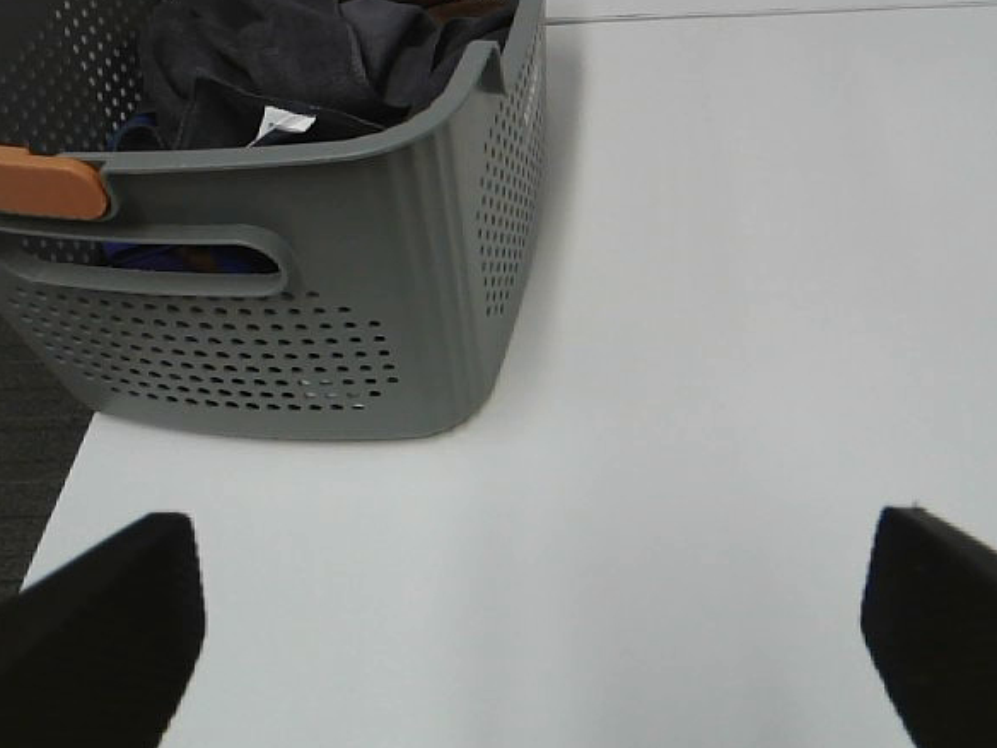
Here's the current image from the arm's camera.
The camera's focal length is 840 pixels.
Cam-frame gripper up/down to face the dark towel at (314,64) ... Up
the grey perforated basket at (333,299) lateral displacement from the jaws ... 7.8 cm left
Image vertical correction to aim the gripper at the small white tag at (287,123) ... Up
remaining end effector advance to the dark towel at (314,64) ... 36.4 cm
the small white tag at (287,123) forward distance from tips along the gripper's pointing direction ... 32.4 cm
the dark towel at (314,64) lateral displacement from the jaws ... 10.9 cm left
